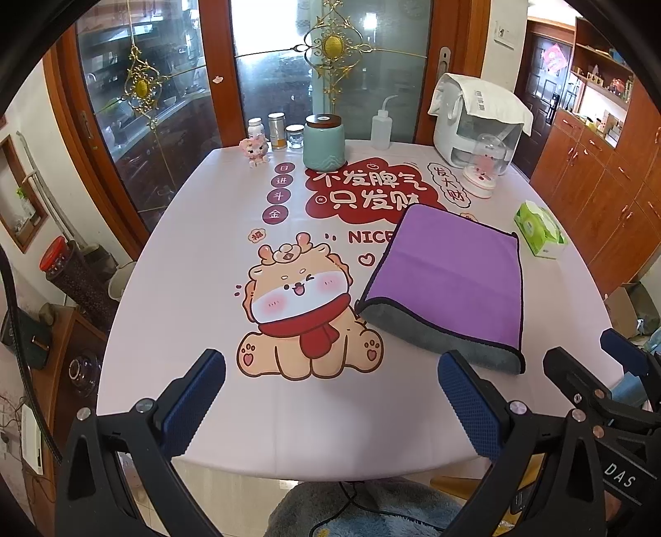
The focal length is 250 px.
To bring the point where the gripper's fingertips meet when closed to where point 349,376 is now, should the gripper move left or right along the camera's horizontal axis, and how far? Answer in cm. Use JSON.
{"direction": "right", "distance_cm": 2.9}

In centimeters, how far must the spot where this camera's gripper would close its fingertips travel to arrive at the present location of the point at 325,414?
21.7

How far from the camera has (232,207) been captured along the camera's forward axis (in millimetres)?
546

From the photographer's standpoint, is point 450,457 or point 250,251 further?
point 250,251

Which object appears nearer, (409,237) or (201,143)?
(409,237)

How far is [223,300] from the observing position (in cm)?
39.9

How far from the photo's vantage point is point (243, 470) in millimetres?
247

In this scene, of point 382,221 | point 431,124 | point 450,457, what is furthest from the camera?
point 431,124

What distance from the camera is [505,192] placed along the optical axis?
0.619 meters

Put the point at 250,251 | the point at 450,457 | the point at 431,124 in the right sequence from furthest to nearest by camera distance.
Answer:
the point at 431,124 > the point at 250,251 > the point at 450,457

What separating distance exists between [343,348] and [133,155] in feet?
3.855

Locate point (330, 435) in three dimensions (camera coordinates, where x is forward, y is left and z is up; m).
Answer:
(0.281, -0.003, -0.197)

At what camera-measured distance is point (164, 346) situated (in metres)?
0.345

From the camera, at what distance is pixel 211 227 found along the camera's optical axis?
50.6 cm

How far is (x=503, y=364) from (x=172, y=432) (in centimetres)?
41.2

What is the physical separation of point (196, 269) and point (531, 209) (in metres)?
0.772

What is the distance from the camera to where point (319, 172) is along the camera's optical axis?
62.8 centimetres

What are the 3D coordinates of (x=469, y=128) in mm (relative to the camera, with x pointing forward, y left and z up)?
(556, -407, 438)

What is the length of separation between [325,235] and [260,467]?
408mm

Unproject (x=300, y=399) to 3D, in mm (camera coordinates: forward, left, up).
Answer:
(310, 37, -158)

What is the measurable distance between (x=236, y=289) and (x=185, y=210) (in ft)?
1.022

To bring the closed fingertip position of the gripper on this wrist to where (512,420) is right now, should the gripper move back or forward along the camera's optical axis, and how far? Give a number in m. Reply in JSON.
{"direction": "back", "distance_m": 0.073}

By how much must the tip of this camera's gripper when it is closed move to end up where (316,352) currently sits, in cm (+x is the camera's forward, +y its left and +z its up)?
(21.9, 1.7, -6.7)

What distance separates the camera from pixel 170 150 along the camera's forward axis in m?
0.798

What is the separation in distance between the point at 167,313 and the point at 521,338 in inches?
24.57

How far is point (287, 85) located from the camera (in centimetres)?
63.1

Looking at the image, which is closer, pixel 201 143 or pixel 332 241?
pixel 332 241
